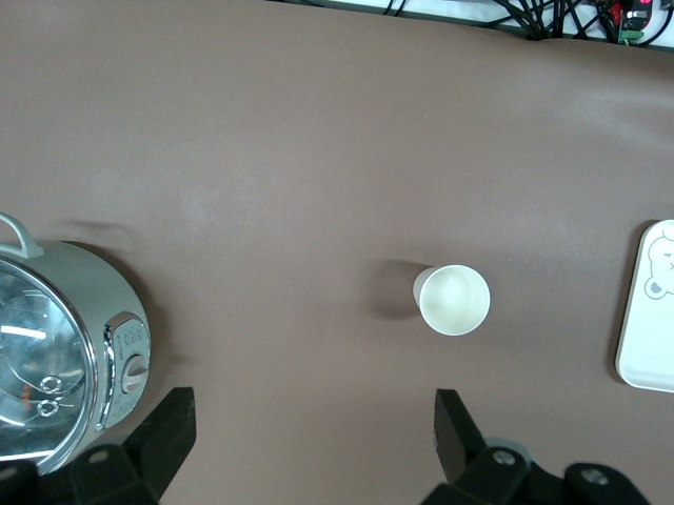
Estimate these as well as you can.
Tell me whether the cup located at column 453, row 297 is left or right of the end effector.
Right, that's it.
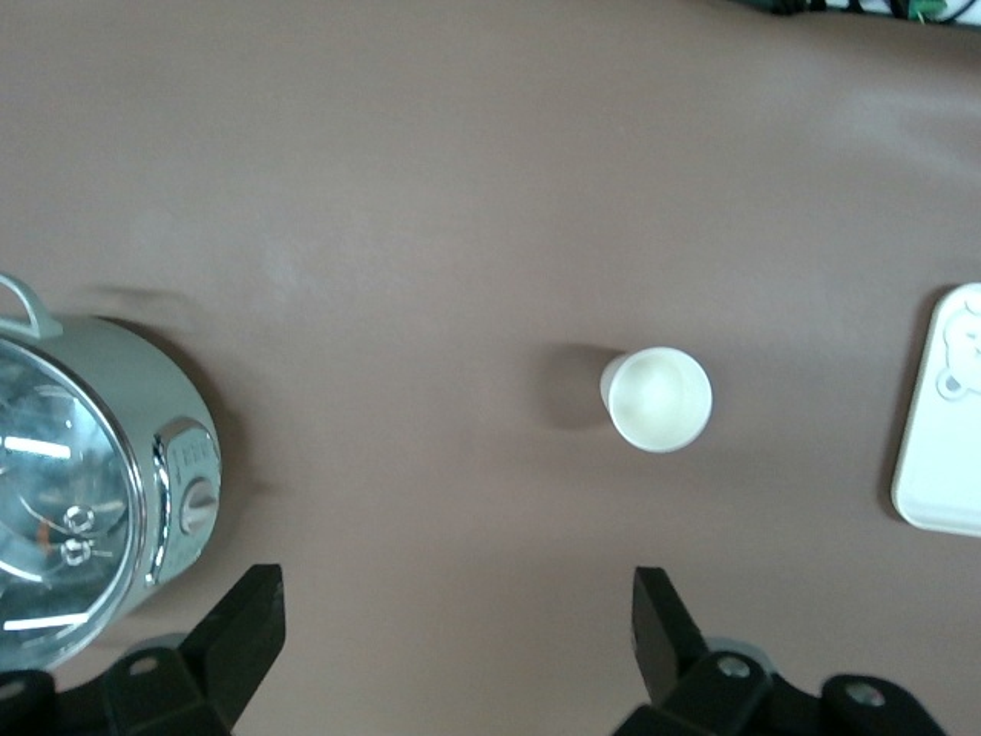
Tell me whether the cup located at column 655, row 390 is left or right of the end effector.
Right, that's it.
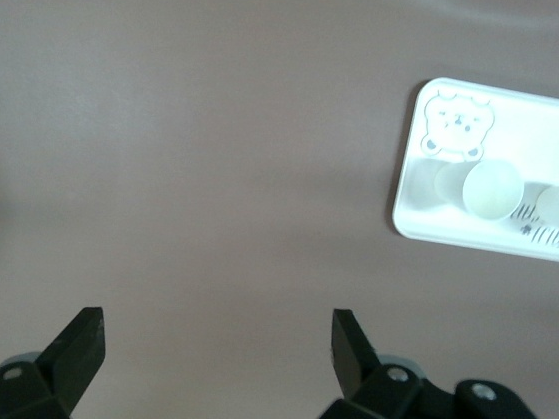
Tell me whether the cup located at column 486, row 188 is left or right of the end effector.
Right, that's it.
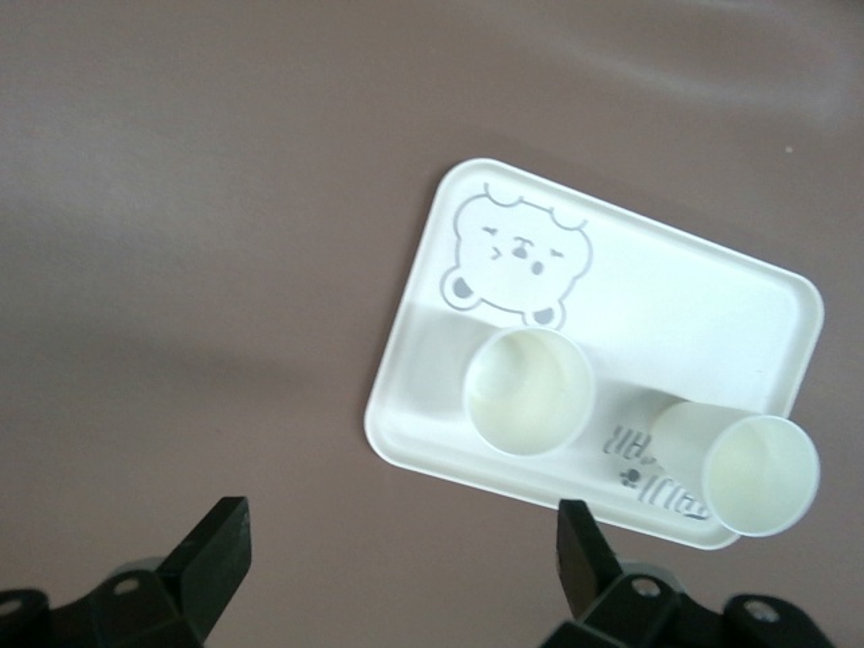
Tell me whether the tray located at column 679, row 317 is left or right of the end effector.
Right, that's it.
